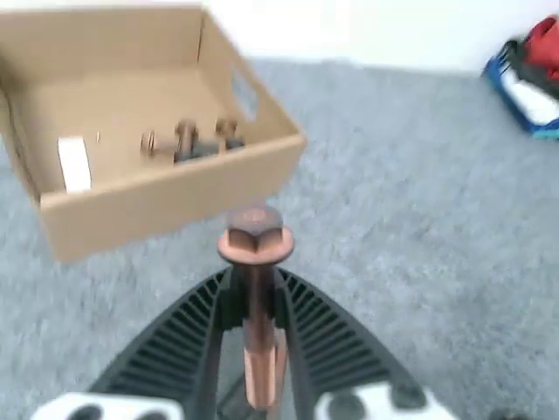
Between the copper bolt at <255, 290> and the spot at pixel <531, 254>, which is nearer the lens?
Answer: The copper bolt at <255, 290> is closest.
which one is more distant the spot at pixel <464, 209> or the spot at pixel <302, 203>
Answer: The spot at pixel <464, 209>, I'd say.
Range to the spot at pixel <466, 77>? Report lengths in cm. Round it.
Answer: Depth: 61 centimeters.
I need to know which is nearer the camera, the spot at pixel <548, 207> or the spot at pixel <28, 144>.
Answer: The spot at pixel <28, 144>.
